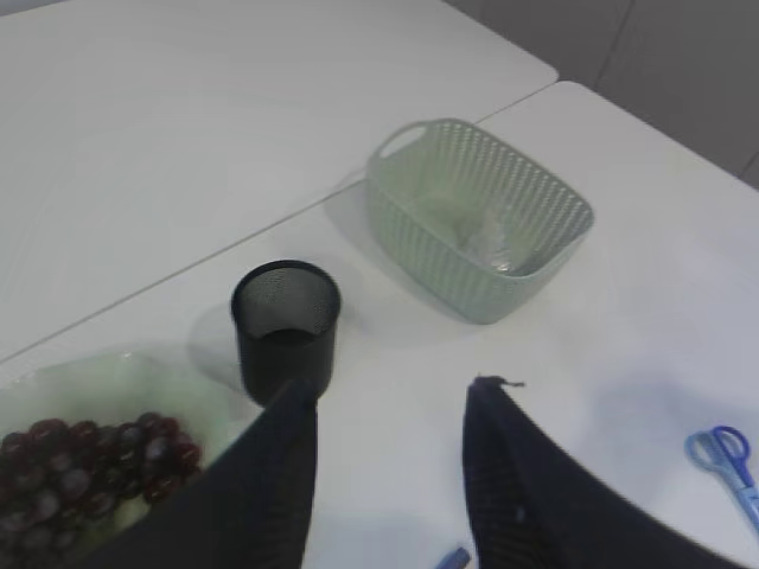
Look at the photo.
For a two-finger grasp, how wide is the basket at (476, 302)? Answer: about 7.0 inches
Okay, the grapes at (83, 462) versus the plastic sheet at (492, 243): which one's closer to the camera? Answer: the grapes
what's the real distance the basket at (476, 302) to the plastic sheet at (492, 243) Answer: about 4.0 inches
